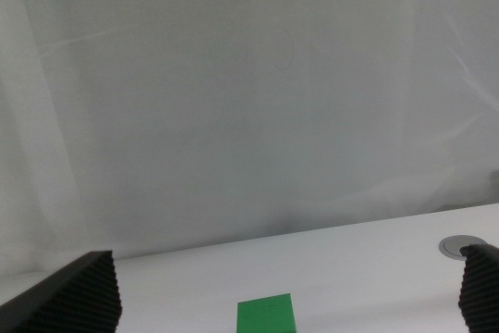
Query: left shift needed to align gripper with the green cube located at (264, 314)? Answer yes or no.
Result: Yes
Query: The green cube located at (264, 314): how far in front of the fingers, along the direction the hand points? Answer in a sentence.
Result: Along the gripper's pointing direction, the green cube located at (264, 314) lies ahead of the fingertips by 214mm.
